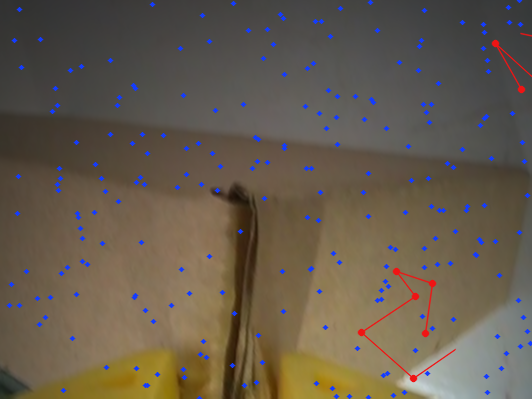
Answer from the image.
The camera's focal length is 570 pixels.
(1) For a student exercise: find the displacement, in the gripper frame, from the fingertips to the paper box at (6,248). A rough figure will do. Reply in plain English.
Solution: It's 2in left, 0in up and 1in forward.
